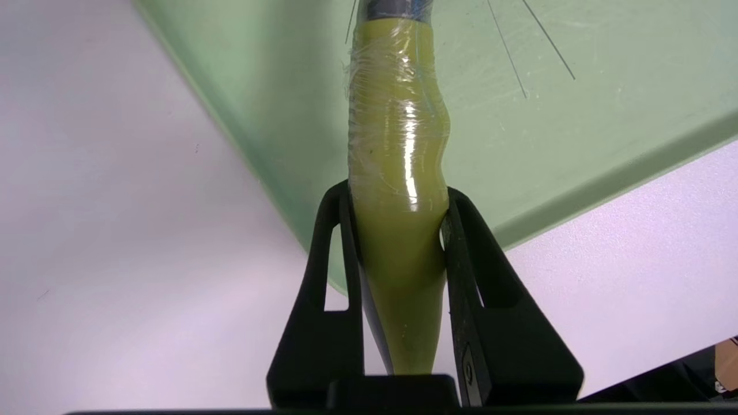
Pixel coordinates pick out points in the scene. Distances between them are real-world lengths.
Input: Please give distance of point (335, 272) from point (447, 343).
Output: Estimated: 0.083 m.
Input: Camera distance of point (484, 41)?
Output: Close to 0.166 m.
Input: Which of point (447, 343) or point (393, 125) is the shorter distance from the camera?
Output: That's point (393, 125).
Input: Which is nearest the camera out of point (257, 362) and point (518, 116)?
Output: The closer one is point (518, 116).
